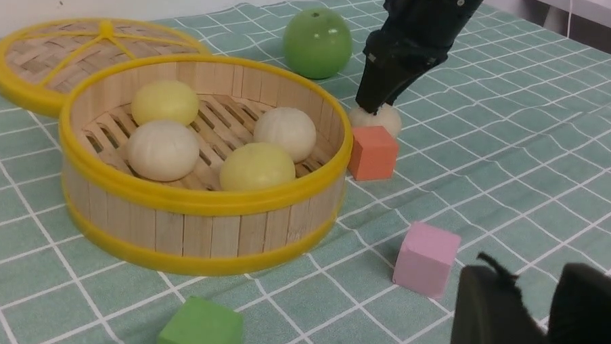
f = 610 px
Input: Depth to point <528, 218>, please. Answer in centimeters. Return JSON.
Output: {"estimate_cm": 51.4}
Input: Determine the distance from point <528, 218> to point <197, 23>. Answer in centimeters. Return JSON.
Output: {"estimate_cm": 46.6}
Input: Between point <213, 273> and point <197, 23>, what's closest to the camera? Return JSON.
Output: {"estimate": "point <213, 273>"}
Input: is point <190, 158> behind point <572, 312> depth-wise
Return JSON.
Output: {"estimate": true}
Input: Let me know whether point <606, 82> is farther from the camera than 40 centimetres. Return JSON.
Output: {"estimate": true}
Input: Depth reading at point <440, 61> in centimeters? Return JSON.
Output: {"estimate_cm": 53.0}
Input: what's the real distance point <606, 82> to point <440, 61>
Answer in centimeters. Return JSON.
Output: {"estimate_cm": 40.1}
